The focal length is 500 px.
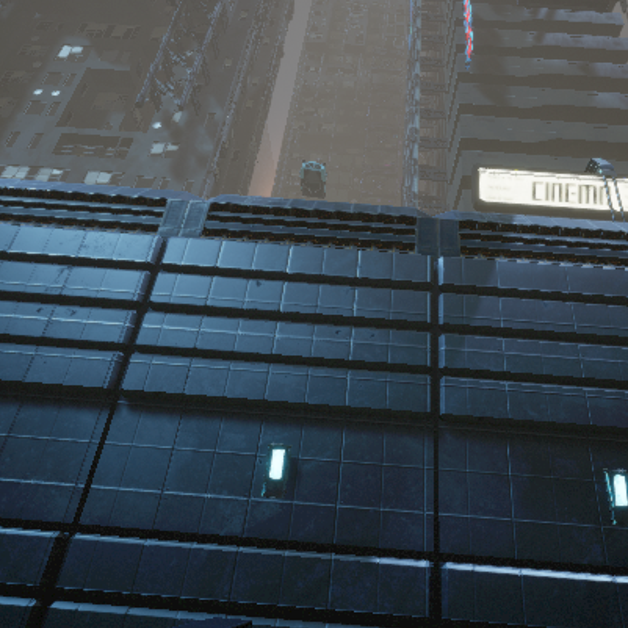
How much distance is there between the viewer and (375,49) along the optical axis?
73786 millimetres

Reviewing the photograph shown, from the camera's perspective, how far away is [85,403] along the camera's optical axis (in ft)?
32.4

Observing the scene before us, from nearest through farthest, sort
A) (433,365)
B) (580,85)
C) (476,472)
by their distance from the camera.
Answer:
(476,472), (433,365), (580,85)

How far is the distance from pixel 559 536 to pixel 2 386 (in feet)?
34.0

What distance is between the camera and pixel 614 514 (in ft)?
27.2

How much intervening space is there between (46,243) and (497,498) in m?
10.5

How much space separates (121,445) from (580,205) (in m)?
25.0

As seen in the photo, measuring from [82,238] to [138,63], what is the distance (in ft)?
107

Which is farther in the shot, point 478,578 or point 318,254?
point 318,254

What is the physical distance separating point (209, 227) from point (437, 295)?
553 centimetres

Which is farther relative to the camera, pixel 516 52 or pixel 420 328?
pixel 516 52

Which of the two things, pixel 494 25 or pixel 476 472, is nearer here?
pixel 476 472

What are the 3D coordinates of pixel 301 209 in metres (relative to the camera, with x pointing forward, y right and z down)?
(12.08, -0.24, -2.55)

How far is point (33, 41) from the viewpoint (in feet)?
126

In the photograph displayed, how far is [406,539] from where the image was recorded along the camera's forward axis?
27.5 ft

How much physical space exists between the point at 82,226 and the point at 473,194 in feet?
64.7

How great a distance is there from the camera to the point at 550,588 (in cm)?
769

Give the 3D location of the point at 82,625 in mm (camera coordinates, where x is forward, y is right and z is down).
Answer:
(8013, -3384, 4616)

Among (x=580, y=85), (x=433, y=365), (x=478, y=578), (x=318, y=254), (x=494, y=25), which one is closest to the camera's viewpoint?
(x=478, y=578)

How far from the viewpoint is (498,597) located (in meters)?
7.70

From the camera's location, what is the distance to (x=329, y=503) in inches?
344

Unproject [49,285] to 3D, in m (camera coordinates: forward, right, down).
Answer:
(10.92, -5.38, -0.61)

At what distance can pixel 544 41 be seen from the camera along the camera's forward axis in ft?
106
